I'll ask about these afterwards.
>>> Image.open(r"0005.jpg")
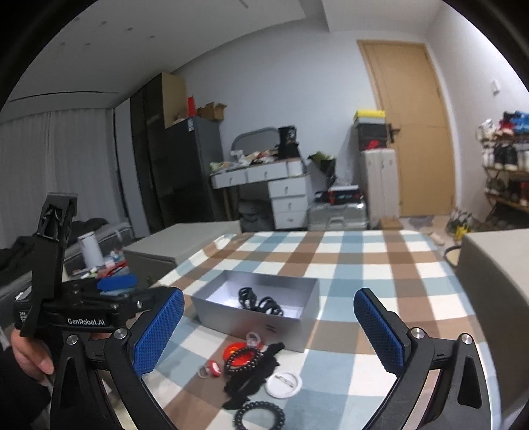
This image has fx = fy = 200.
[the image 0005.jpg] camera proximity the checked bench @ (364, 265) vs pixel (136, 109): the checked bench @ (364, 265)
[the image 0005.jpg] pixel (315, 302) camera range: 28.1 centimetres
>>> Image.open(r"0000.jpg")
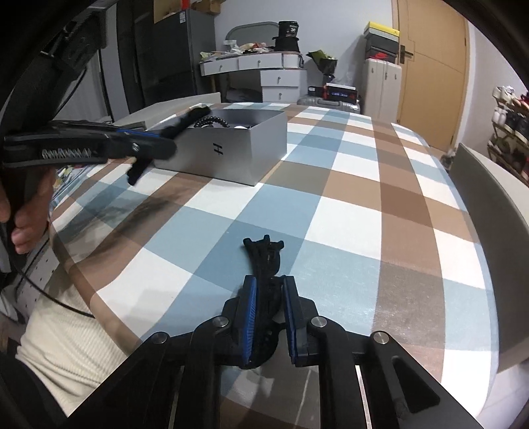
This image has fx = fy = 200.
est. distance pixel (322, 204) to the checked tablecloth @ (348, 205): 2.6 centimetres
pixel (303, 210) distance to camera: 18.7 centimetres
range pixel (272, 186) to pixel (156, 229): 12.8 centimetres
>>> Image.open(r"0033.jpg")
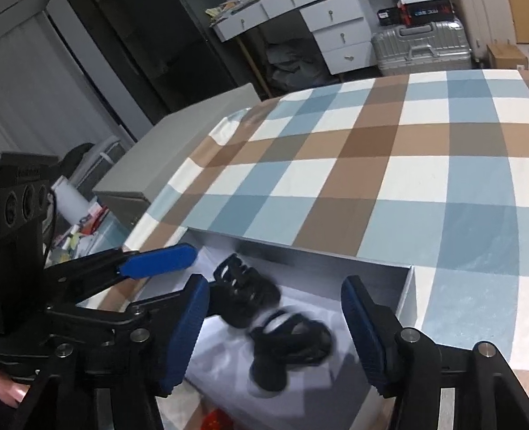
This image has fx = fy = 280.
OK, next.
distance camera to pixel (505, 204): 15.6 centimetres
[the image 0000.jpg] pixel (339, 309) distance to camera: 11.7 centimetres
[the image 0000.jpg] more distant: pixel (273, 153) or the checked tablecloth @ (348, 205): pixel (273, 153)
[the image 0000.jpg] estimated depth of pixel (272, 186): 21.6 centimetres
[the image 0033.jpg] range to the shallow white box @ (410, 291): 10.7 centimetres
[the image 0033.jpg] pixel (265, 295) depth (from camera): 19.1 centimetres
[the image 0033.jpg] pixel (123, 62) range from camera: 213.2 centimetres
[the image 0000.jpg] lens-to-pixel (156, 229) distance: 17.5 centimetres
